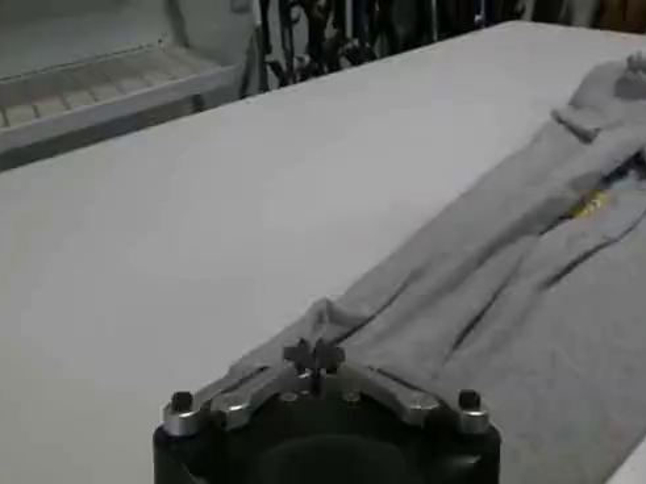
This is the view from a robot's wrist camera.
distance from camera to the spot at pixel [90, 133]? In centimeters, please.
The z-distance from the camera to the spot at pixel [90, 133] is 116.6 centimeters.
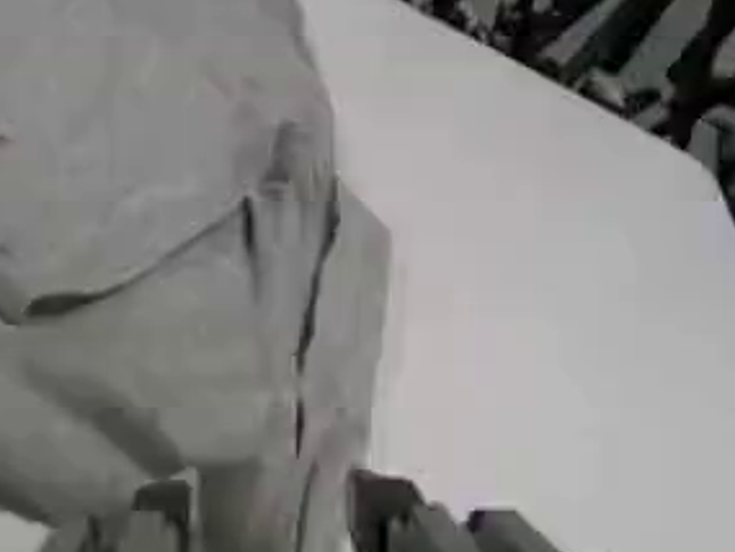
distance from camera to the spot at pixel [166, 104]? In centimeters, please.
The z-distance from the camera to the spot at pixel [166, 104] is 41.8 centimeters.
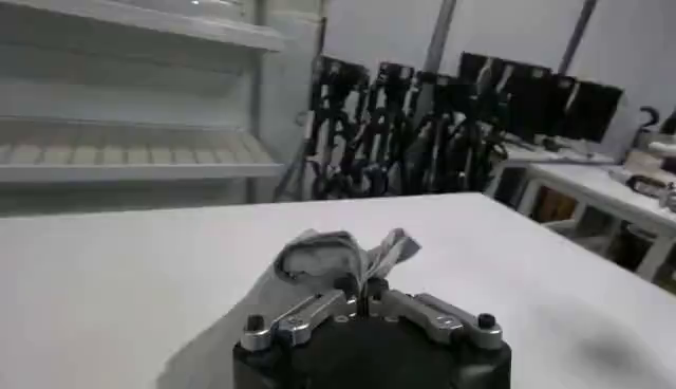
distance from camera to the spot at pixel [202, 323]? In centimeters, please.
The z-distance from the camera to the spot at pixel [202, 323] is 39.0 centimeters.
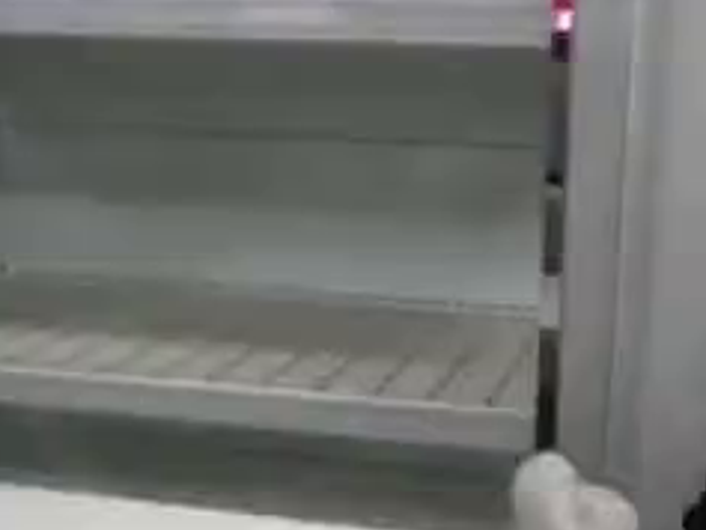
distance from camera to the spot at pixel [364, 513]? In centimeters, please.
The z-distance from the camera to the spot at pixel [364, 513] is 134.9 centimeters.
